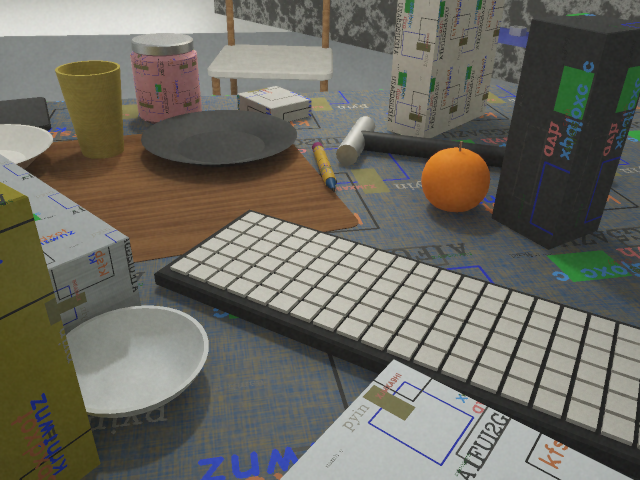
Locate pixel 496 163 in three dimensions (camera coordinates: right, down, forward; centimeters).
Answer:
(21.2, -9.2, 67.5)

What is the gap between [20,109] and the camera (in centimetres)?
81.0

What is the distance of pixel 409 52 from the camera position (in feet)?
2.363

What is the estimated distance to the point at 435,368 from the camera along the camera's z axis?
36.1cm

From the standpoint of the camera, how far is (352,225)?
553 mm

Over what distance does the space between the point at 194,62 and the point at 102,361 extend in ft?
1.685

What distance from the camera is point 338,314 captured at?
1.330 feet

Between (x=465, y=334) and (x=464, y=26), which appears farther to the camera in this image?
(x=464, y=26)

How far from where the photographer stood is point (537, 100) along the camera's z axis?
0.492m

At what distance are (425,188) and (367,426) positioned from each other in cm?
30.9

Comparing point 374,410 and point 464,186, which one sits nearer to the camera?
point 374,410

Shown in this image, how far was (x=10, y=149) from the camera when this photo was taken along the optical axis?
0.688 meters

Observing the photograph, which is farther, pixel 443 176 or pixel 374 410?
pixel 443 176

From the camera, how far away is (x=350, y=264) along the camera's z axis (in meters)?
0.462

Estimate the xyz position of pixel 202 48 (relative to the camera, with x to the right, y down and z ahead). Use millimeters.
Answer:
(-890, -1450, 4263)

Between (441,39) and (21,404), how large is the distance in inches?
24.30

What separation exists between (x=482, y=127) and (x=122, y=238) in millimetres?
585
